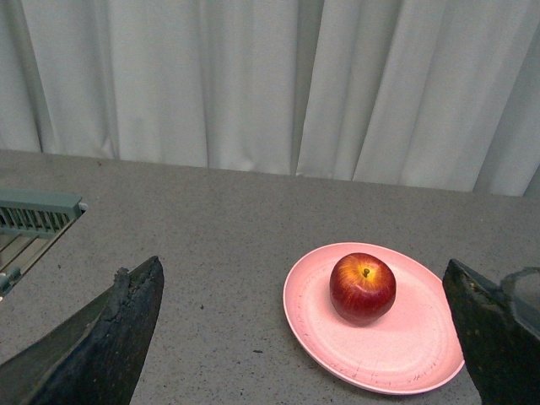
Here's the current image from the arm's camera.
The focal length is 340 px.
The nearer to the camera, of the spot at <197, 131> and the spot at <220, 254>, is the spot at <220, 254>.
The spot at <25, 246> is at a depth of 61.5 centimeters.
Comparing the spot at <231, 388> and the spot at <431, 126>, the smaller distance from the camera belongs to the spot at <231, 388>.
The photo places the spot at <278, 225> at a depth of 59.4 centimeters.
The z-distance from the camera to the spot at <272, 35> is 59.9 centimeters.
